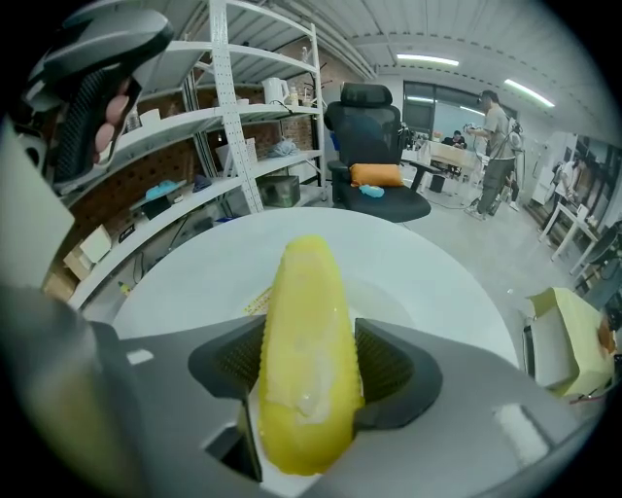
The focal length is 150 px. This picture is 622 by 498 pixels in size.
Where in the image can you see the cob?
(300, 281)

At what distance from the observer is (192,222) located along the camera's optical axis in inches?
39.18

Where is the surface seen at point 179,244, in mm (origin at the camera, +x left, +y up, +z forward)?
(907, 15, 790)

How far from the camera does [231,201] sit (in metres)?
1.347

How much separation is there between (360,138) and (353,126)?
8.6 centimetres

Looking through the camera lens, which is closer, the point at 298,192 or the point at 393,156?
the point at 393,156

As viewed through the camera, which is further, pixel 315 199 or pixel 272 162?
pixel 315 199

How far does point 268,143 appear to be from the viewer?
144.5 centimetres

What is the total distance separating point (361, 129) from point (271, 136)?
3.817 feet

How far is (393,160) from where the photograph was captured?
0.843m

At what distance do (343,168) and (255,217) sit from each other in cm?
52.6

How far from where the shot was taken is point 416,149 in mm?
3320

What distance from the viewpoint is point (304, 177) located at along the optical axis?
2047mm

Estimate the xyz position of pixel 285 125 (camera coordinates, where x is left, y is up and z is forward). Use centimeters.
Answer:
(34.3, 149.7, 149.3)

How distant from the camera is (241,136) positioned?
667 mm

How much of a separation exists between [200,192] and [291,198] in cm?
71.7

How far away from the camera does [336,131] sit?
76.4cm
